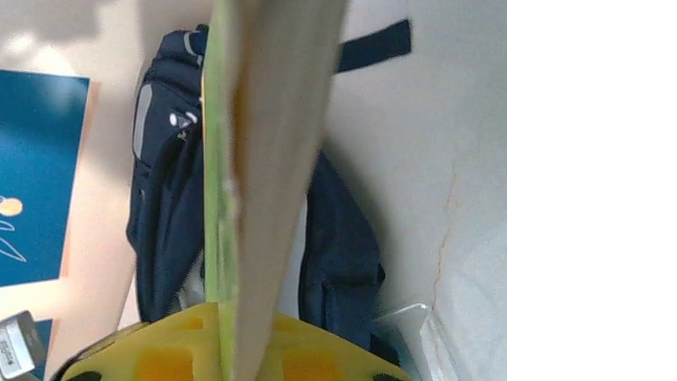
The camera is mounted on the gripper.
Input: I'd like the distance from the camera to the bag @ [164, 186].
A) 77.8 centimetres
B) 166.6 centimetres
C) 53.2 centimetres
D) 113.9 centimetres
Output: C
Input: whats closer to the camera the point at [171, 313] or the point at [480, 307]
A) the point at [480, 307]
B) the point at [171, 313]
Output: A
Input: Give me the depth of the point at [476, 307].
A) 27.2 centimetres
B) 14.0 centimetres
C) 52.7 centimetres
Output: A
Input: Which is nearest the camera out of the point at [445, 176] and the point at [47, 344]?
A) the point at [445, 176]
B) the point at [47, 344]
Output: A
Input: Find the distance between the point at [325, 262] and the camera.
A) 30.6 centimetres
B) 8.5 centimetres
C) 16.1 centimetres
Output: A
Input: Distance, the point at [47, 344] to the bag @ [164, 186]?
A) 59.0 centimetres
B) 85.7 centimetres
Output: A
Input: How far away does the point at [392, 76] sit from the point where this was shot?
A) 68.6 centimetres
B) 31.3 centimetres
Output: B
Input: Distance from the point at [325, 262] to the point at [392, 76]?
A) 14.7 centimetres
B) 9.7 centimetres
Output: A
